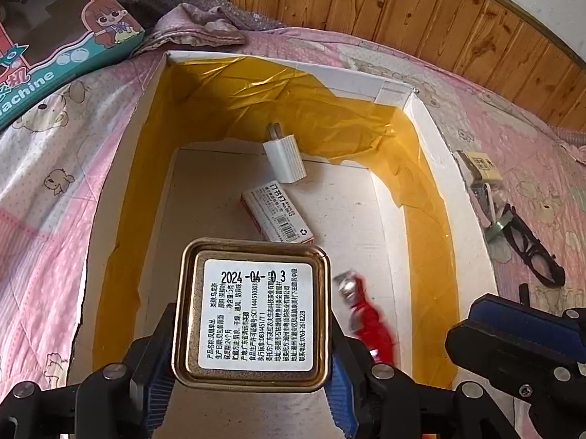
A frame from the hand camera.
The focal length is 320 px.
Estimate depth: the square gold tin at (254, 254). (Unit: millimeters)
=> 99 mm
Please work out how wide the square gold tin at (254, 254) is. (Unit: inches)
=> 1.8 in
